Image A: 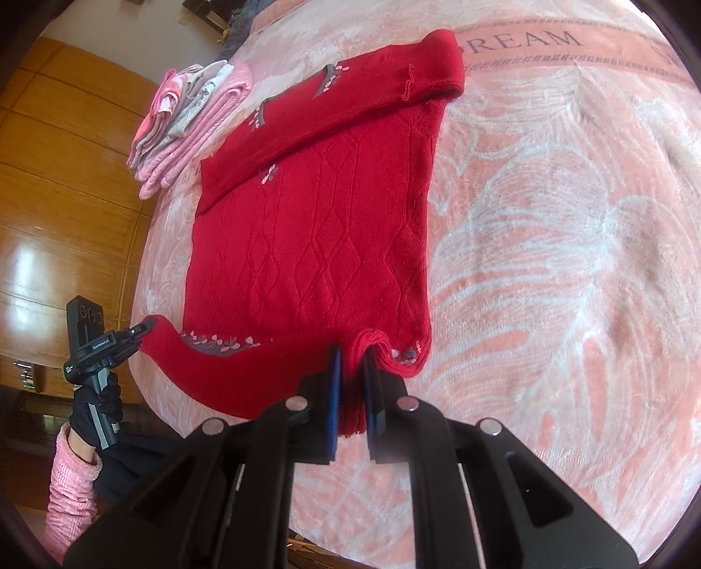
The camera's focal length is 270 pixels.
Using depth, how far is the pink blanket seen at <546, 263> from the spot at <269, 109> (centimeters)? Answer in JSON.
{"estimate_cm": 49.3}
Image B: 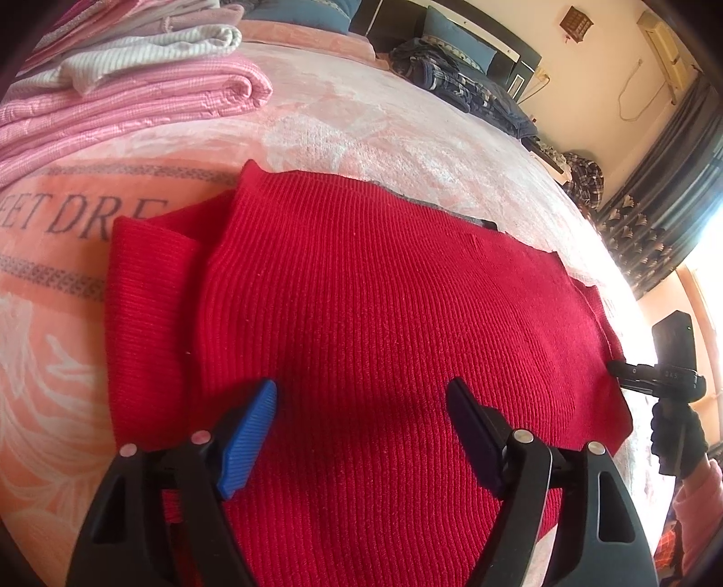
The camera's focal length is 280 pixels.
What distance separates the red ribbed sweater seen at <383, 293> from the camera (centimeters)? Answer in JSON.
{"estimate_cm": 15.1}
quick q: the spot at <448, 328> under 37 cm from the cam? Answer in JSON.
{"estimate": true}
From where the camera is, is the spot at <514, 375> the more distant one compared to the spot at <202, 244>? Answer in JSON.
{"estimate": true}
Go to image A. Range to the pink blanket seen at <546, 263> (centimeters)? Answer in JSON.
{"estimate_cm": 14.7}
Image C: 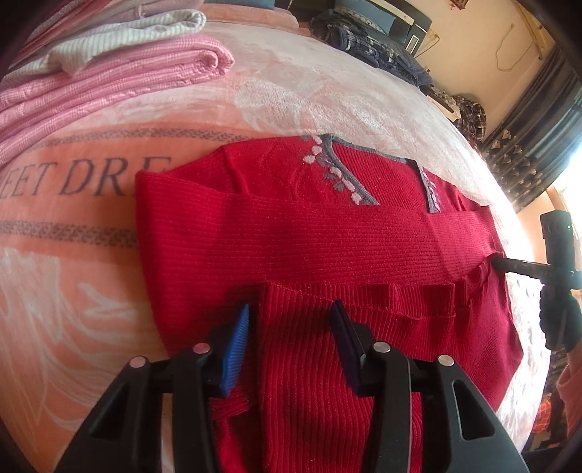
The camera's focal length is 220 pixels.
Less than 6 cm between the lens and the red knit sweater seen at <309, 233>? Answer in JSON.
{"estimate": false}
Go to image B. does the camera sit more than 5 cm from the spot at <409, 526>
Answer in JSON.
{"estimate": true}
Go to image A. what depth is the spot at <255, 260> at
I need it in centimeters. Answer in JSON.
{"estimate_cm": 30.7}
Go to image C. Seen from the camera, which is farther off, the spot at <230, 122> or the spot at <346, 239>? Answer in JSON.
{"estimate": "spot at <230, 122>"}
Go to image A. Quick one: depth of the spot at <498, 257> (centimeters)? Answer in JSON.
{"estimate_cm": 16.7}
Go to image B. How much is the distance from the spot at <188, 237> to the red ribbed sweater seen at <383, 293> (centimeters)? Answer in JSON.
{"estimate_cm": 11.3}
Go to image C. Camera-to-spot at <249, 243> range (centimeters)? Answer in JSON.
{"estimate_cm": 13.4}
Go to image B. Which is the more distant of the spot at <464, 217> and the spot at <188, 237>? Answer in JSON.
{"estimate": "spot at <464, 217>"}
